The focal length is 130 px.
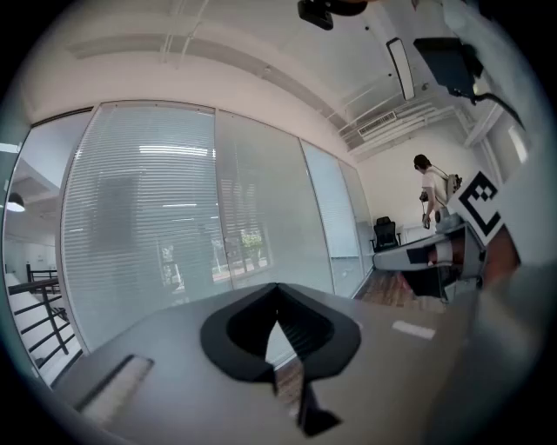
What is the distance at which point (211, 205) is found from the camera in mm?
609

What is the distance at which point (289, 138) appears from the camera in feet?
3.58

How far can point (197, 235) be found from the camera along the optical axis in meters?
0.54

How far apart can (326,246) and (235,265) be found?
0.78m

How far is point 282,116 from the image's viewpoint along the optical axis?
1.12 m

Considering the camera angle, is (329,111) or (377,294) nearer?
(377,294)

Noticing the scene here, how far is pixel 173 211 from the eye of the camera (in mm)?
500

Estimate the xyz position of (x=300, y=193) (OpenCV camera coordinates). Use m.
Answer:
(0.184, -0.223, 1.004)

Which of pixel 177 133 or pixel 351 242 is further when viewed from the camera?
pixel 351 242

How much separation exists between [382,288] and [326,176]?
1404 millimetres

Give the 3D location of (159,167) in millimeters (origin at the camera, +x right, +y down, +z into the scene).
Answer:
(-563, -263, 480)

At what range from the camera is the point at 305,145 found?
1213 mm

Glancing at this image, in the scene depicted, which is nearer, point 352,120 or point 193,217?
point 193,217

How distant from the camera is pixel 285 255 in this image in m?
0.81

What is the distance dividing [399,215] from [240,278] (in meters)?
2.56

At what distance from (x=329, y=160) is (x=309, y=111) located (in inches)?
34.17

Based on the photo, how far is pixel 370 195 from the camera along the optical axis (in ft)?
6.90
